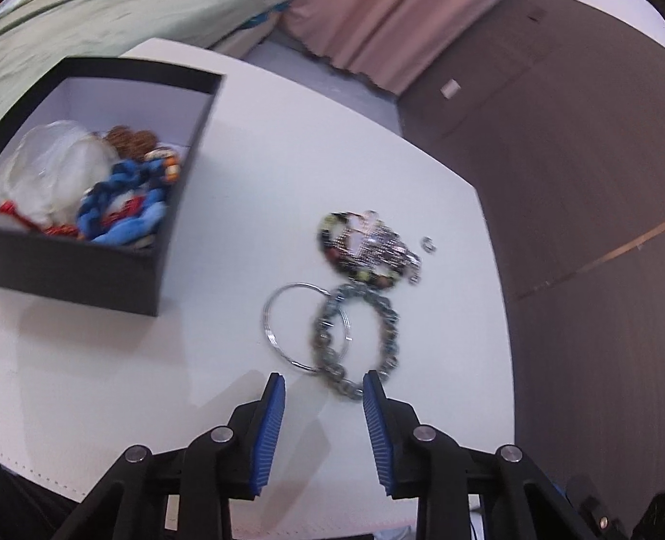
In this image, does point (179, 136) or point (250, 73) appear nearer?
point (179, 136)

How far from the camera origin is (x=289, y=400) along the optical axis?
0.131 meters

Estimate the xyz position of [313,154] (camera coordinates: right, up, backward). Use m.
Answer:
(-0.014, 0.092, -0.222)

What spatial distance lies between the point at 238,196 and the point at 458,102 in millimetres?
1232

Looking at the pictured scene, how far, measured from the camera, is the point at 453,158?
3.174 ft

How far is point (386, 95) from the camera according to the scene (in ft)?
5.088

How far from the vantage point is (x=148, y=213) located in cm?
8.8

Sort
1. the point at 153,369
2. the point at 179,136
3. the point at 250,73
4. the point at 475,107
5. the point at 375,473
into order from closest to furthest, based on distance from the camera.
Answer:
the point at 153,369
the point at 375,473
the point at 179,136
the point at 250,73
the point at 475,107

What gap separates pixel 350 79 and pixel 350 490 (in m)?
1.792

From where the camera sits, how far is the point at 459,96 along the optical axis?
1025 millimetres

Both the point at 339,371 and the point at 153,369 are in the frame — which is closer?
the point at 153,369

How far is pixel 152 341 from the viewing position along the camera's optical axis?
11.1 cm

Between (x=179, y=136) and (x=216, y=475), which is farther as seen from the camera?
(x=179, y=136)

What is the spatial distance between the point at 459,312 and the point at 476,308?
0.029m

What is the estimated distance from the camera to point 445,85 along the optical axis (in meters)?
1.137

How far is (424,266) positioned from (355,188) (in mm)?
83

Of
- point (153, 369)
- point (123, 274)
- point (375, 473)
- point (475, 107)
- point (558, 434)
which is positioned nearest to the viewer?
point (123, 274)

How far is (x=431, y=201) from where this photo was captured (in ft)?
0.928

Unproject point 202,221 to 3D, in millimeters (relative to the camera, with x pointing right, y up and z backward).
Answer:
(-71, 28, -150)

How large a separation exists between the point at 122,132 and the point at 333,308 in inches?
6.47

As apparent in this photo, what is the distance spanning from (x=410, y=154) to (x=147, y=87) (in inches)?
10.59

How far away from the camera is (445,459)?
0.200 ft

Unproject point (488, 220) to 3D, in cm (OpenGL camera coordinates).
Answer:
(44.1, 15.0, -75.0)
